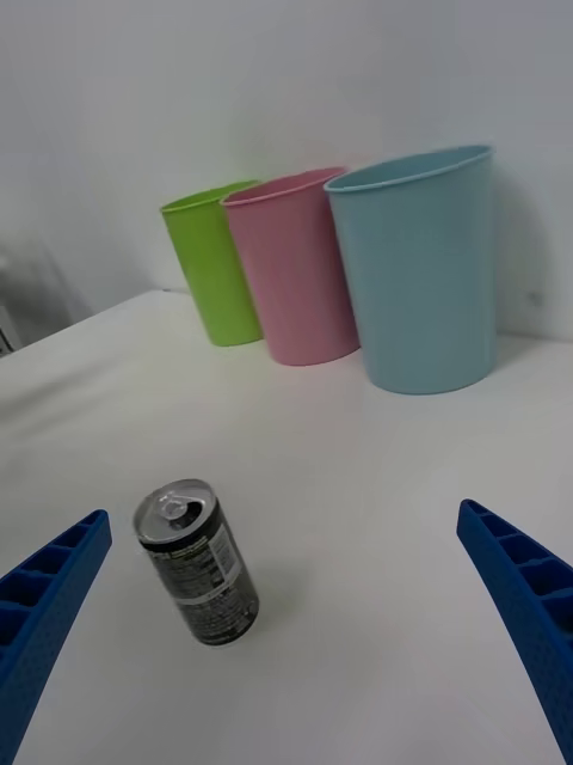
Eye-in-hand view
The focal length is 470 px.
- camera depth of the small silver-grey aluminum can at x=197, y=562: 10.8 inches.
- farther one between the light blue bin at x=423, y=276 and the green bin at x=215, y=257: The green bin.
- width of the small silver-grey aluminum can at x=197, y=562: 1.9 inches.
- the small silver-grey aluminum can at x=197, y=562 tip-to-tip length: 4.4 inches.
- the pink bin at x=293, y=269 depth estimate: 22.6 inches.
